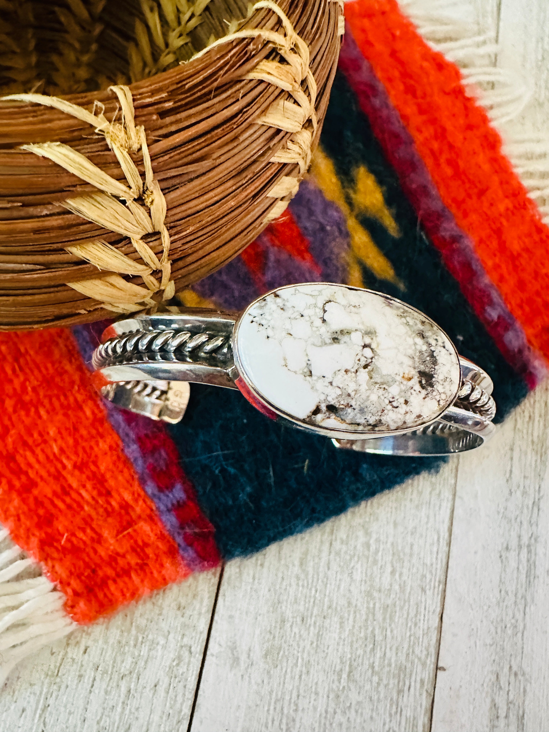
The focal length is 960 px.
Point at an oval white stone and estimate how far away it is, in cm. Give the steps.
Position in the image: (345, 359)
Edges: (236, 335), (457, 383)
Span in the image = √((457 - 236)² + (383 - 335)²) = 226 px
Real span ≈ 3.5 cm
Distance = focal length · real span / span in the image = 960 · 3.5 / 226 = 14.9 cm
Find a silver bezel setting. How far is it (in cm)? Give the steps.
Position in the image: (324, 429)
Edges: (234, 355), (456, 397)
Span in the image = √((456 - 234)² + (397 - 355)²) = 226 px
Real span ≈ 3.5 cm
Distance = focal length · real span / span in the image = 960 · 3.5 / 226 = 14.9 cm
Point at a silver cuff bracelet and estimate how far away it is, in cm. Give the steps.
Position in the image: (309, 367)
Edges: (102, 344), (491, 391)
Span in the image = √((491 - 102)² + (391 - 344)²) = 392 px
Real span ≈ 6.1 cm
Distance = focal length · real span / span in the image = 960 · 6.1 / 392 = 14.9 cm
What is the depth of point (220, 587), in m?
0.185
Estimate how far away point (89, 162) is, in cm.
12.9
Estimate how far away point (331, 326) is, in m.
0.147
